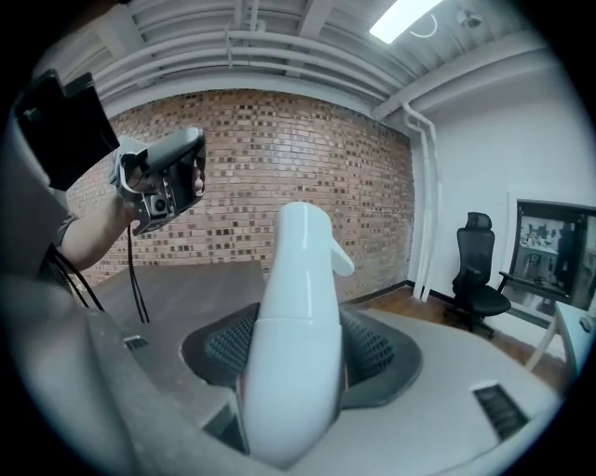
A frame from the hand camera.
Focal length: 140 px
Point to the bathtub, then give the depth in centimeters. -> I can't tell, because I don't see any bathtub.
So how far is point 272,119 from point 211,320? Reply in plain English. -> Straight-line distance, point 272,119 to point 211,320: 152.3 cm.
